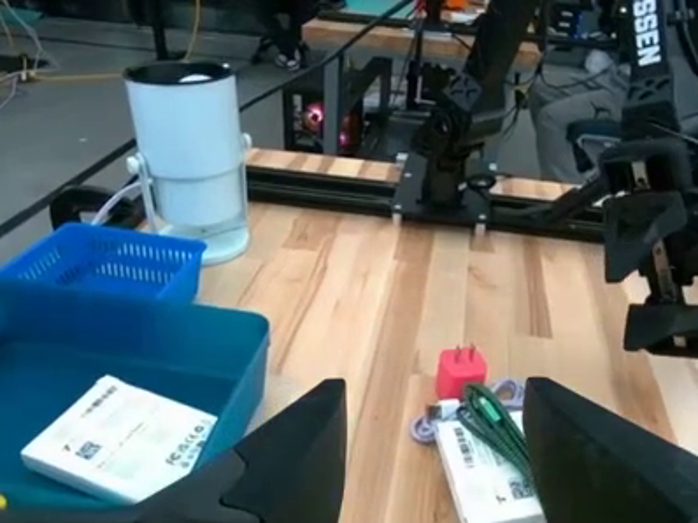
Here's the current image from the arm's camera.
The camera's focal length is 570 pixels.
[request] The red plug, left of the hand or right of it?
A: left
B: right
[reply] B
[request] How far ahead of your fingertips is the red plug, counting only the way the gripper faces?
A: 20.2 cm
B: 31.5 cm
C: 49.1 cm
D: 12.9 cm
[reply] B
